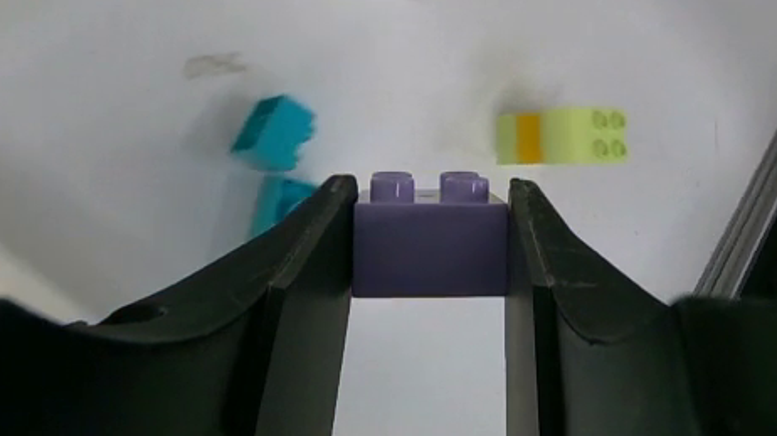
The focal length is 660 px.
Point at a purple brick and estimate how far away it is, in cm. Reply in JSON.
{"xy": [424, 243], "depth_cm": 13.3}
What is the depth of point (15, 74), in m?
0.265
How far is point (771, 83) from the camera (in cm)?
66.6
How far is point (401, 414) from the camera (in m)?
0.368
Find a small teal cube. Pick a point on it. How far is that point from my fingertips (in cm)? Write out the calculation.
Where the fingertips would meet: pixel (418, 196), depth: about 14.9 cm
Small teal cube: pixel (280, 125), depth: about 30.3 cm
Ahead = object depth - fingertip depth = 30.3 - 14.9 = 15.4 cm
Right of the fingertips: about -7.0 cm
Down from the fingertips: about -1.5 cm
Distance = sqrt(ahead^2 + right^2 + down^2) = sqrt(15.4^2 + (-7.0)^2 + (-1.5)^2) = 17.0 cm
